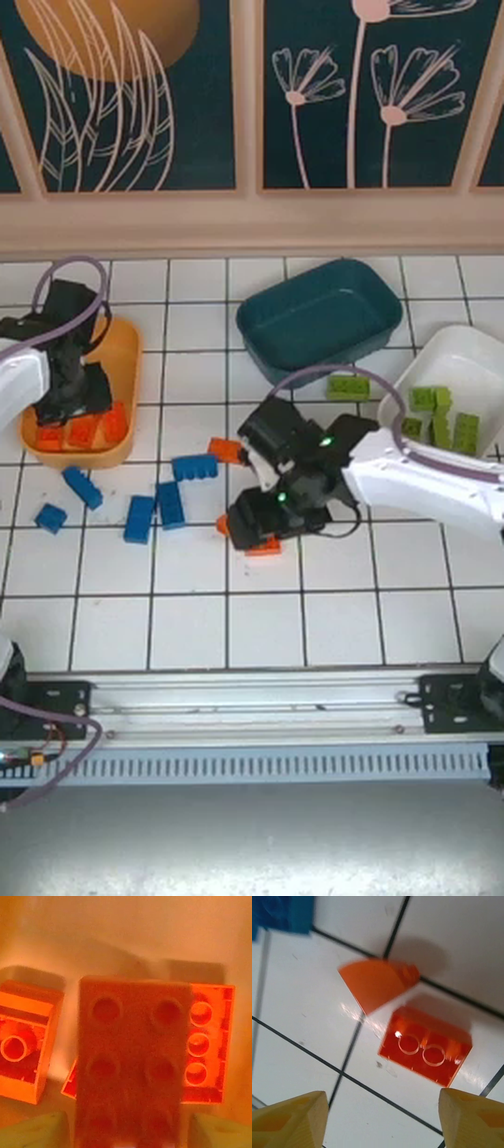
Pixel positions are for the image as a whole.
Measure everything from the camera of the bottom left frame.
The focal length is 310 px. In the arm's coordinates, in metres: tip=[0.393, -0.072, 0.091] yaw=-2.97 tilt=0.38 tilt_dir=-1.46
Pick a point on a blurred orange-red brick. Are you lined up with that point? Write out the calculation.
Blurred orange-red brick: at (127, 1060)
Going straight down, the gripper lands at: (128, 1127)
Error right in the picture ≈ 0.000 m
Error up in the picture ≈ 0.022 m
Picture right, in the arm's axes = (cos(yaw), sin(yaw)) = (cos(-2.97), sin(-2.97)) = (-0.985, -0.171)
Picture up, in the arm's axes = (-sin(yaw), cos(yaw)) = (0.171, -0.985)
Move = error right × picture right + error up × picture up = 0.000 × (-0.985, -0.171) + 0.022 × (0.171, -0.985) = (0.004, -0.022) m
New position = tip + move = (0.393, -0.072) + (0.004, -0.022) = (0.397, -0.094) m
Distance to move = √(0.004² + (-0.022)²) = 0.022 m
Lined up (within 0.02 m)? 0.022 ≥ 0.02, so no
